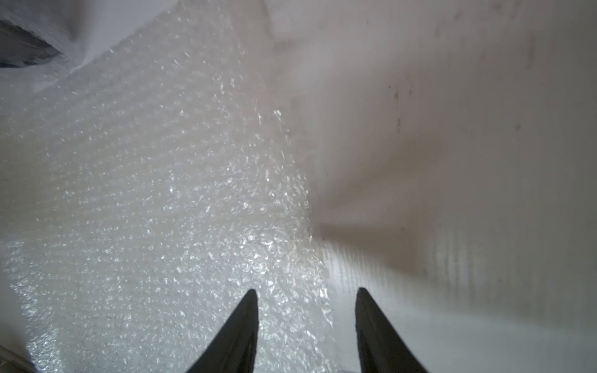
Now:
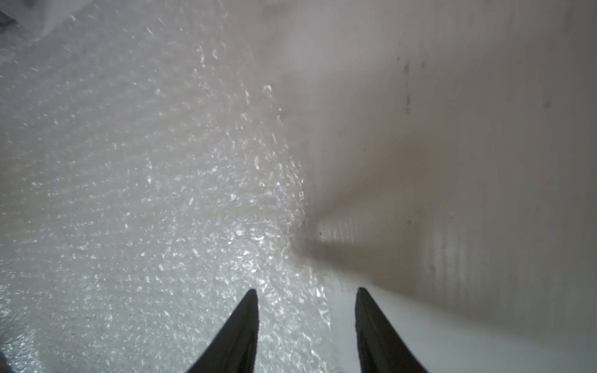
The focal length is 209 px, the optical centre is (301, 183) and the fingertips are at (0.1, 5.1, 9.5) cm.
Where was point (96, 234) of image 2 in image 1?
[121, 239]
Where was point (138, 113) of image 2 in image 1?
[164, 131]
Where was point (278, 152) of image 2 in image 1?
[286, 166]
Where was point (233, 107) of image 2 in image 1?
[247, 127]
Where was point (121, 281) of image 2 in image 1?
[141, 282]
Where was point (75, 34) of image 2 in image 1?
[112, 64]
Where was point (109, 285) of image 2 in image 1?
[130, 286]
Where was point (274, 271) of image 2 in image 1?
[281, 273]
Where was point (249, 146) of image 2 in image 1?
[260, 161]
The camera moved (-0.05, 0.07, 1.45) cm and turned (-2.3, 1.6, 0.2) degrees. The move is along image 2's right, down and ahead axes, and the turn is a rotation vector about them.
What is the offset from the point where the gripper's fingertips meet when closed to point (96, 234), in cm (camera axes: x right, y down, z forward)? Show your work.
In image 1: (121, 239)
Lens distortion: small, but non-square pixels can throw off triangulation
Depth: about 16.9 cm
Right of the camera: about -16.6 cm
Down from the camera: about 3.9 cm
From the fingertips = (right, down, depth) - fingertips = (-16.6, 3.9, 16.9) - (0.1, 5.1, 9.5) = (-16.7, -1.2, 7.4) cm
Between the fingers? no
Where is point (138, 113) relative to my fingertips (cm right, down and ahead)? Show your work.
In image 1: (164, 131)
Lens distortion: small
Without the rotation = (164, 131) rotated by (2.3, -1.6, -0.2) degrees = (154, 121)
Disparity in x = 154 - 138 = 16 px
Pixels from centre = 154 - 301 = -147 px
Depth = (focal length * move right - pixels from centre * move ahead) / disparity = (209 * (-0.05) - (-147) * 1.45) / 16 = (-10.45 - (-213.15)) / 16 = 202.7 / 16 = 12.7 cm
Right of the camera: about -9.9 cm
Down from the camera: about -4.0 cm
From the fingertips = (right, down, depth) - fingertips = (-9.9, -4.0, 12.7) - (0.1, 5.1, 9.5) = (-10.0, -9.1, 3.2) cm
Between the fingers? no
